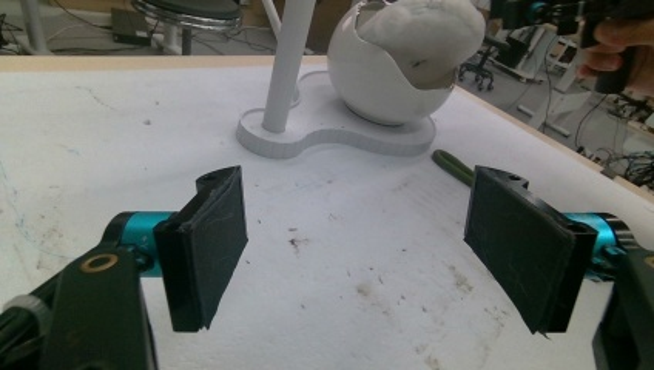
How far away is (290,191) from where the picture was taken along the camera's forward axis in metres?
0.25

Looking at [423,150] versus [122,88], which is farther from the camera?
[423,150]

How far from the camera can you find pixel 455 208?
0.30 meters

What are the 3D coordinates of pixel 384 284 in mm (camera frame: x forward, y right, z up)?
(207, 36, -61)

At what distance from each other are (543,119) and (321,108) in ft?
9.55

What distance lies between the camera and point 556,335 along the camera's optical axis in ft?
0.71

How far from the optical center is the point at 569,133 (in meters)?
2.78

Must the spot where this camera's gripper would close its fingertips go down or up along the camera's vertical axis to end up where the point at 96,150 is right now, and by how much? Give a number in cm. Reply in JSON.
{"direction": "up", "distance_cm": 3.1}

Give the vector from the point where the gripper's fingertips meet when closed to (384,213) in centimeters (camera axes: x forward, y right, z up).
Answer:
(14.8, 3.5, -1.5)

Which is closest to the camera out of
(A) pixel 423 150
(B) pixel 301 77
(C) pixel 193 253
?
(C) pixel 193 253

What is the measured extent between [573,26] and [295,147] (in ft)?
0.85

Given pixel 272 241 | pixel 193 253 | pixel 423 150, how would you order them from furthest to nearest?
pixel 423 150
pixel 272 241
pixel 193 253

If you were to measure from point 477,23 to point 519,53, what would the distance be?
4.02 meters

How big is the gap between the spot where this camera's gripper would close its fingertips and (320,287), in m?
0.09

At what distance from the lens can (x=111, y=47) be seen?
1.72m

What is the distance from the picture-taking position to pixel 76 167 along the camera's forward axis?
206 millimetres

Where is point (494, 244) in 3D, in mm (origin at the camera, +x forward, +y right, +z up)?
(93, 47, -17)

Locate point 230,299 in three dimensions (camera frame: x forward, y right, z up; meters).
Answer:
(0.169, -0.049, -0.058)

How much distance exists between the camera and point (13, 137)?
0.688ft

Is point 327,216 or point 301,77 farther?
point 301,77

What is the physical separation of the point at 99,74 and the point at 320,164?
0.21 m

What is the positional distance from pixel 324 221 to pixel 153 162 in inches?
4.92

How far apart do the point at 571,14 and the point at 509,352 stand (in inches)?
10.66

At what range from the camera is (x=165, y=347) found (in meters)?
0.14

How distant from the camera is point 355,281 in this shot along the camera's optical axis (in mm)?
202

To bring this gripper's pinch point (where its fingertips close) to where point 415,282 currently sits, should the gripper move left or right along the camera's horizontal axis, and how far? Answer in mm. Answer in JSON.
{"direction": "right", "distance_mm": 47}

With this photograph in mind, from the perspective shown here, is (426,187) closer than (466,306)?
No
